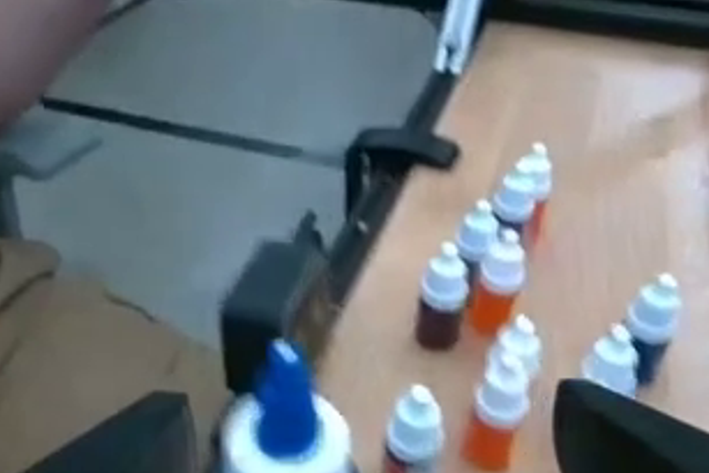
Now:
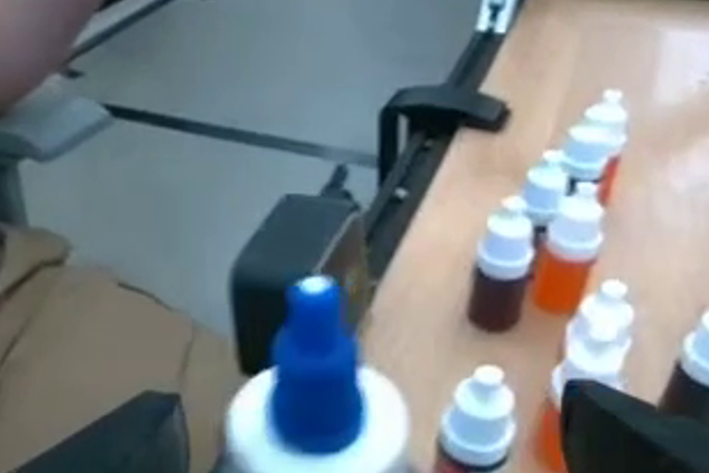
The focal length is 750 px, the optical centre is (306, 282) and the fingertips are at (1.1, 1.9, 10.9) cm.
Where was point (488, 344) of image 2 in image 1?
[430, 362]
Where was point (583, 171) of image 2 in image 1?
[513, 215]
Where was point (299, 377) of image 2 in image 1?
[276, 412]
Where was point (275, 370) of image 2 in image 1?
[261, 406]
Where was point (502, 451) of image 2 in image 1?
[432, 453]
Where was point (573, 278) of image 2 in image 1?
[501, 307]
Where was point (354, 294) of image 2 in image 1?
[319, 323]
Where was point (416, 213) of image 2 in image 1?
[374, 246]
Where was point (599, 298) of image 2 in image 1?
[513, 331]
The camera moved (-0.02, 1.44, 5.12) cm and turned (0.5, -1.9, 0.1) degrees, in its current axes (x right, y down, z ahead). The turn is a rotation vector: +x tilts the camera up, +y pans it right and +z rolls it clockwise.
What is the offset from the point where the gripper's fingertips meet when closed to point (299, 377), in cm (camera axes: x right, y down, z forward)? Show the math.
Same point in image 1: (276, 412)
Lens distortion: small
Without the rotation = (276, 412) rotated by (-0.5, 1.9, -0.1) degrees = (301, 419)
Parallax in y = 419 - 377 = 42 px
Pixels from centre = 419 - 282 = 137 px
Depth = (focal length * move down - pixels from centre * move ahead) / parallax = (750 * 1.44 - 137 * 5.12) / 42 = (1080 - 701.44) / 42 = 378.56 / 42 = 9.0 cm
Right of the camera = (x - centre x) * depth / focal length = (299 - 306) * 9.0 / 750 = -0.1 cm
Down from the camera = (y - centre y) * depth / focal length = (377 - 282) * 9.0 / 750 = 1.1 cm
From the fingertips = (right, down, depth) - fingertips = (-0.1, 1.1, 9.0) - (1.1, 1.9, 10.9) = (-1.2, -0.8, -1.9) cm
Would closing now pinch that exact spot? maybe
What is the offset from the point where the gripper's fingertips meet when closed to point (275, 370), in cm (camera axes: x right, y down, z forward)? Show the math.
Same point in image 1: (261, 406)
Lens distortion: small
Without the rotation = (261, 406) rotated by (-0.5, 1.9, -0.1) degrees = (286, 413)
Parallax in y = 413 - 370 = 43 px
Pixels from centre = 413 - 282 = 131 px
Depth = (focal length * move down - pixels from centre * move ahead) / parallax = (750 * 1.44 - 131 * 5.12) / 43 = (1080 - 670.72) / 43 = 409.28 / 43 = 9.5 cm
Right of the camera = (x - centre x) * depth / focal length = (275 - 306) * 9.5 / 750 = -0.4 cm
Down from the camera = (y - centre y) * depth / focal length = (370 - 282) * 9.5 / 750 = 1.1 cm
From the fingertips = (right, down, depth) - fingertips = (-0.4, 1.1, 9.5) - (1.1, 1.9, 10.9) = (-1.5, -0.8, -1.4) cm
Would closing now pinch that exact spot? maybe
